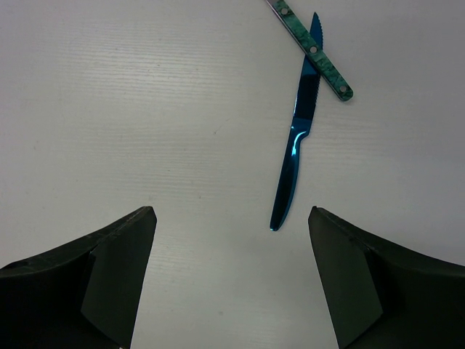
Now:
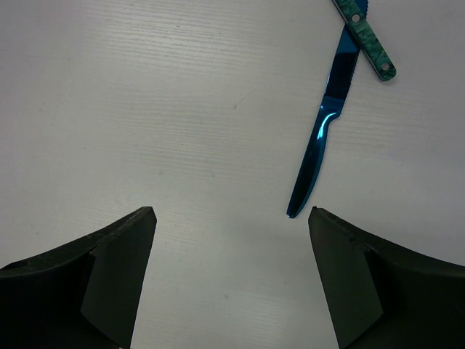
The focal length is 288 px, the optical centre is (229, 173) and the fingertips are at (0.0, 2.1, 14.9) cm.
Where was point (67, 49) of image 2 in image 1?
[59, 91]
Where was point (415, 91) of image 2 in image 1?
[372, 108]
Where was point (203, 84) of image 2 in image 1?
[185, 114]
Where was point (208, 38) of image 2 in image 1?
[187, 73]
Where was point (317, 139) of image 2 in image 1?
[292, 156]
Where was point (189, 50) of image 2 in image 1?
[170, 85]
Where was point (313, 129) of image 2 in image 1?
[287, 147]
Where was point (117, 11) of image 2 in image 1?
[103, 56]
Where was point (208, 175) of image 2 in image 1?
[195, 197]
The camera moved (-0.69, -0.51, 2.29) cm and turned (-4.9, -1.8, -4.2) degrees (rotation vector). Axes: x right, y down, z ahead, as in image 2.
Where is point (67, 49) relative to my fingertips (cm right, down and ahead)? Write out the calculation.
Same point in image 1: (59, 91)
Lens distortion: small
Without the rotation = (59, 91) rotated by (4.9, 1.8, 4.2) degrees = (73, 53)
Parallax in x = 73 - 67 = 6 px, too small to triangulate
Depth by eye: about 27.9 cm
Right of the camera: about -16.0 cm
Down from the camera: about -12.2 cm
Offset = (right, down, depth) - fingertips = (-16.0, -12.2, 27.9) - (0.0, 2.1, 14.9) = (-16.0, -14.3, 13.0) cm
Is that point where the fingertips would close? no
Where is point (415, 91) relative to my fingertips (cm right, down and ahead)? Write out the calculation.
Same point in image 1: (372, 108)
Lens distortion: small
Without the rotation = (372, 108) rotated by (4.9, 1.8, 4.2) degrees = (392, 92)
Parallax in x = 392 - 415 = -23 px
Pixels from centre = 392 - 229 = 163 px
Depth = (focal length * move right - pixels from centre * move ahead) / parallax = (288 * (-0.69) - 163 * 2.29) / (-23) = (-198.72 - 373.27) / (-23) = -571.99 / (-23) = 24.9 cm
Right of the camera: about 16.3 cm
Down from the camera: about -7.1 cm
Offset = (right, down, depth) - fingertips = (16.3, -7.1, 24.9) - (0.0, 2.1, 14.9) = (16.3, -9.2, 10.0) cm
Is that point where the fingertips would close? no
